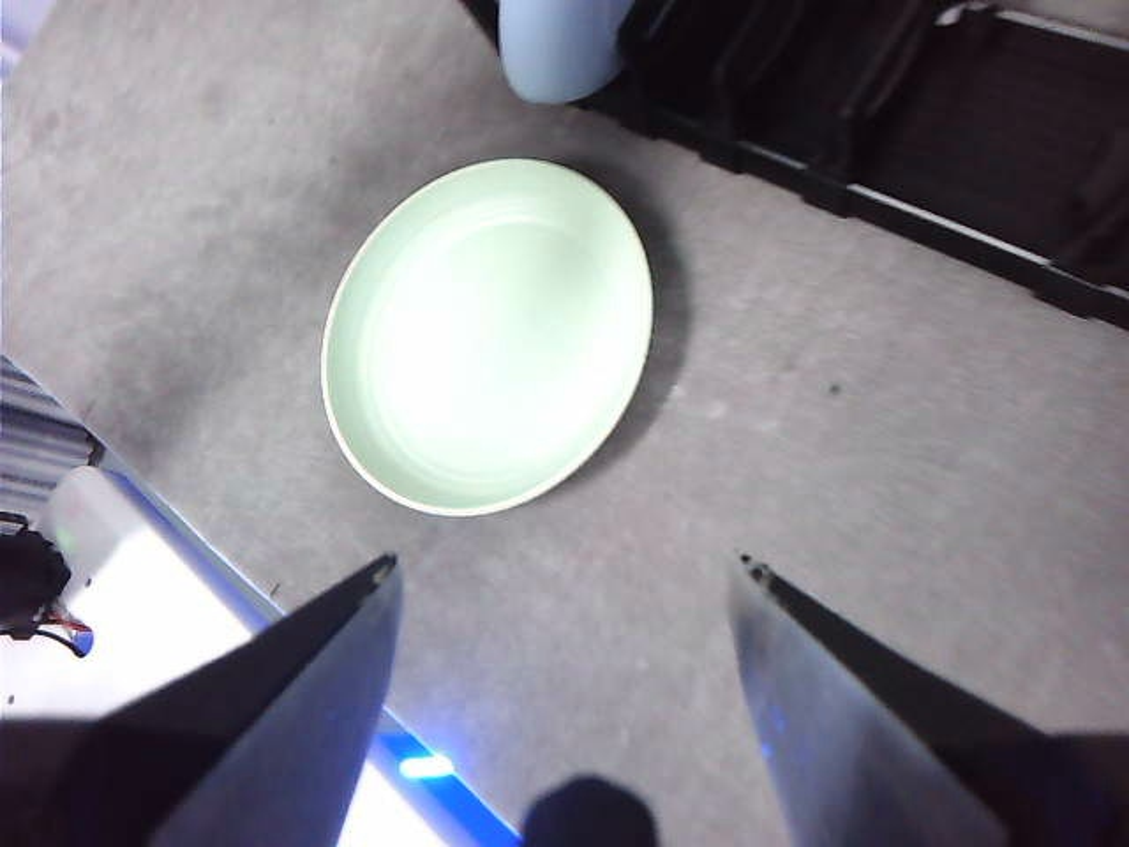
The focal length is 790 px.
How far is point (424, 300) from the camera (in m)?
0.47
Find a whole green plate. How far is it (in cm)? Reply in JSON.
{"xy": [489, 337], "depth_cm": 44.8}
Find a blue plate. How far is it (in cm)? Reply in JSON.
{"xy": [556, 50], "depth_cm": 38.1}
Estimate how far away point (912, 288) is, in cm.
36.4
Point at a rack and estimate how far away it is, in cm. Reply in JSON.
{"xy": [882, 106], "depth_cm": 37.7}
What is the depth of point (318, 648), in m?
0.09
